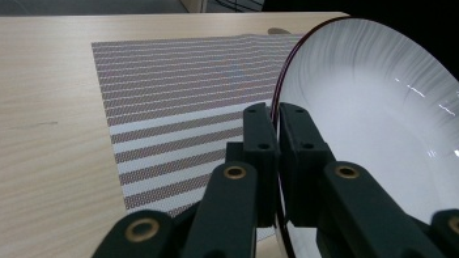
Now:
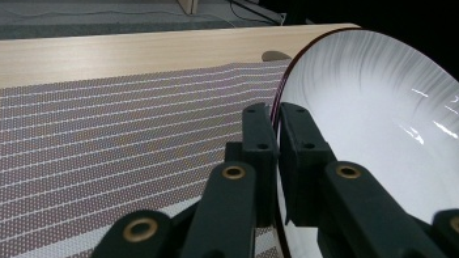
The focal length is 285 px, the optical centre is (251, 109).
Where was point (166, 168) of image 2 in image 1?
[205, 91]
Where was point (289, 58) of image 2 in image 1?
[289, 33]
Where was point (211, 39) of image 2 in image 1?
[228, 19]
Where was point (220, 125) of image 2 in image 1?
[239, 70]
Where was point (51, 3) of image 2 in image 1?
[74, 14]
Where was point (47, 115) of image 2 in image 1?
[123, 58]
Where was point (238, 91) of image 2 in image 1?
[251, 51]
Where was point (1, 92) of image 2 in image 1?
[91, 44]
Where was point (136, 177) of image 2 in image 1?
[186, 94]
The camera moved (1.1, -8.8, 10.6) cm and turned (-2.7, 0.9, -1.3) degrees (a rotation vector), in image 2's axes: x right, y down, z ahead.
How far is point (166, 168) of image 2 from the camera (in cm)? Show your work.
In image 1: (205, 91)
Lens distortion: small
With the camera's turn undone = (205, 91) rotated by (2.7, -0.9, 1.3) degrees = (201, 76)
Disparity in y = 76 - 168 = -92 px
Pixels from centre = 76 - 109 = -33 px
Depth = (focal length · move down - pixels from centre · move ahead) / disparity = (285 · (-8.8) - (-33) · 10.6) / (-92) = (-2508 - (-349.8)) / (-92) = -2158.2 / (-92) = 23.5 cm
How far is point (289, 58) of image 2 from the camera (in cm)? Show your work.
In image 1: (289, 33)
Lens distortion: small
With the camera's turn undone = (289, 33) rotated by (2.7, -0.9, 1.3) degrees = (287, 19)
Disparity in y = 19 - 58 = -39 px
Pixels from centre = 19 - 109 = -90 px
Depth = (focal length · move down - pixels from centre · move ahead) / disparity = (285 · (-8.8) - (-90) · 10.6) / (-39) = (-2508 - (-954)) / (-39) = -1554 / (-39) = 39.8 cm
